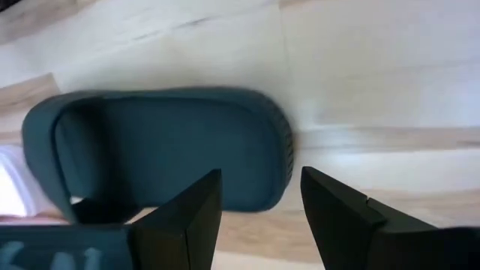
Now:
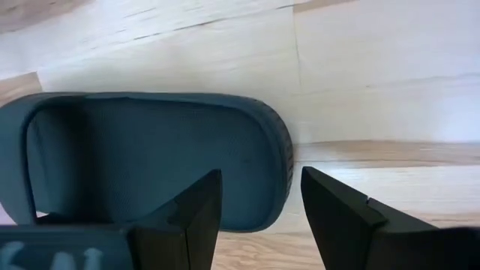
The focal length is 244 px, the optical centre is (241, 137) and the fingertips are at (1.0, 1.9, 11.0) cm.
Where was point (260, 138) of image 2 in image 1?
[259, 128]
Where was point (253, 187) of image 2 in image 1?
[254, 173]
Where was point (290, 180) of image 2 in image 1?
[290, 166]
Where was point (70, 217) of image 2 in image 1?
[101, 202]
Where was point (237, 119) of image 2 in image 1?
[236, 111]
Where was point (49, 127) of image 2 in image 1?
[74, 127]
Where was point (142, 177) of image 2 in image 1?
[155, 166]
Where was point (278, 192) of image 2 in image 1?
[278, 179]
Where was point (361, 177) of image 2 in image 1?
[361, 161]
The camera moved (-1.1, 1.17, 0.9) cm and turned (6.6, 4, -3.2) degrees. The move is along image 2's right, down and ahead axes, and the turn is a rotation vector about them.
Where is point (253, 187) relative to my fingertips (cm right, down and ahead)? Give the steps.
Match in image 1: (254, 173)
Lens distortion: small
Corrected for the turn = (254, 173) rotated by (-6.6, -4, 3.2) degrees = (234, 203)
Disparity in x = 234 - 253 = -19 px
Pixels from centre = 234 - 241 = -7 px
Depth = (focal length × move right - pixels from centre × move ahead) / disparity = (244 × (-1.1) - (-7) × 0.9) / (-19) = (-268.4 - (-6.3)) / (-19) = -262.1 / (-19) = 13.8 cm
Right of the camera = (x - centre x) × depth / focal length = (253 - 241) × 13.8 / 244 = 0.7 cm
Down from the camera = (y - centre y) × depth / focal length = (187 - 137) × 13.8 / 244 = 2.8 cm
From the fingertips = (right, down, depth) - fingertips = (0.7, 2.8, 13.8) - (1.0, 1.9, 11.0) = (-0.3, 0.9, 2.8) cm
Between the fingers? no
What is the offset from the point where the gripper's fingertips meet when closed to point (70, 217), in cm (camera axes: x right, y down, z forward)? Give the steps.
Match in image 1: (101, 202)
Lens distortion: small
Corrected for the turn = (101, 202) rotated by (-6.6, -4, 3.2) degrees = (67, 228)
Disparity in y = 228 - 217 = 11 px
Pixels from centre = 228 - 137 = 91 px
Depth = (focal length × move down - pixels from centre × move ahead) / disparity = (244 × 1.17 - 91 × 0.9) / 11 = (285.48 - 81.9) / 11 = 203.58 / 11 = 18.5 cm
Right of the camera ≈ -13.2 cm
Down from the camera ≈ 6.1 cm
From the fingertips = (right, down, depth) - fingertips = (-13.2, 6.1, 18.5) - (1.0, 1.9, 11.0) = (-14.2, 4.2, 7.5) cm
Between the fingers? no
